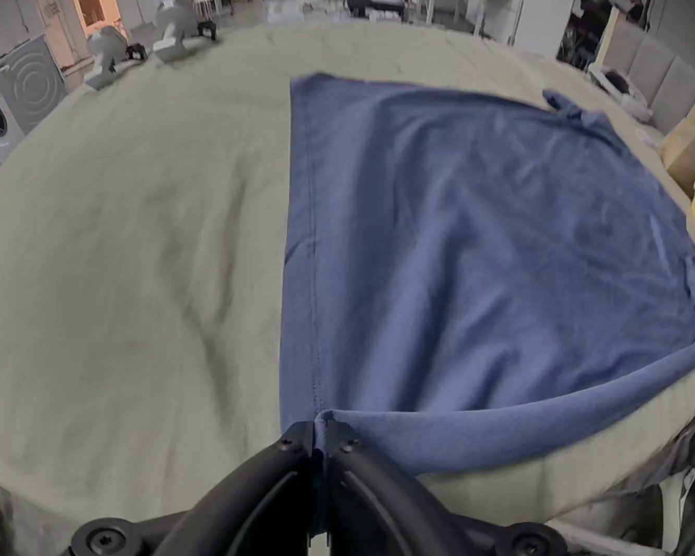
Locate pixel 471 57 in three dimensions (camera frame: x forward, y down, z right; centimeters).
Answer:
(56.0, -53.8, 31.0)

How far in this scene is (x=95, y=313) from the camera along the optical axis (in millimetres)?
168

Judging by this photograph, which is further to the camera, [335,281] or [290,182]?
[290,182]

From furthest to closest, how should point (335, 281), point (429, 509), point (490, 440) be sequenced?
point (335, 281) > point (490, 440) > point (429, 509)

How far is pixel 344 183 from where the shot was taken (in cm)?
24.2

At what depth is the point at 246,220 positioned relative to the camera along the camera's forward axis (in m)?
0.22

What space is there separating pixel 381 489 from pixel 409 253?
17.3cm

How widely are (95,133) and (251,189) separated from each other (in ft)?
1.21

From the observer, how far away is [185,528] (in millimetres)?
41

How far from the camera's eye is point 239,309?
0.18 metres

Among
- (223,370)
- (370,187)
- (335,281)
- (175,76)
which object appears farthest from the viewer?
(175,76)

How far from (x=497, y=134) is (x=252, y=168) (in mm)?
296

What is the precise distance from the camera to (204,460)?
0.430 feet

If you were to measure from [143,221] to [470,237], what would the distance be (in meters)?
0.28

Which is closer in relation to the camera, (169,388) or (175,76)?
(169,388)

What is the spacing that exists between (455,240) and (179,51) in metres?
0.74

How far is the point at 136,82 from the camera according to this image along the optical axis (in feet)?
1.52

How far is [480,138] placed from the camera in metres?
0.31

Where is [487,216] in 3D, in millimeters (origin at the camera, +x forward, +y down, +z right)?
(238, -54, 122)

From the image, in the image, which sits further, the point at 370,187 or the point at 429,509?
the point at 370,187

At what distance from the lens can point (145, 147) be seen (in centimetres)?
28.4

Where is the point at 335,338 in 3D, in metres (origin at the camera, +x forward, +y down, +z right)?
(0.175, 0.036, -0.007)

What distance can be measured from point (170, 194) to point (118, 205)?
6.2 cm
